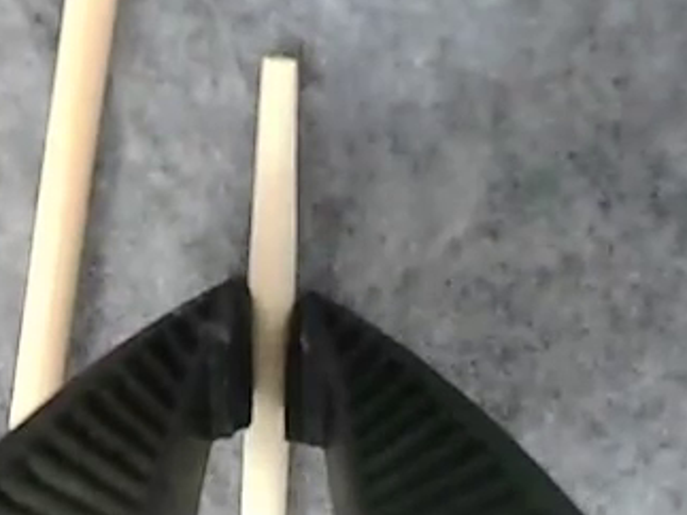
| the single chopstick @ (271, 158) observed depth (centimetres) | 11.7 |
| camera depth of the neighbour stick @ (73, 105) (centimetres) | 11.6 |
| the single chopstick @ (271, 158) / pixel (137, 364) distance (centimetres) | 2.9 |
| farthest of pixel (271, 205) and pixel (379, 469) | pixel (271, 205) |
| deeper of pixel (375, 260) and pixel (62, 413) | pixel (375, 260) |
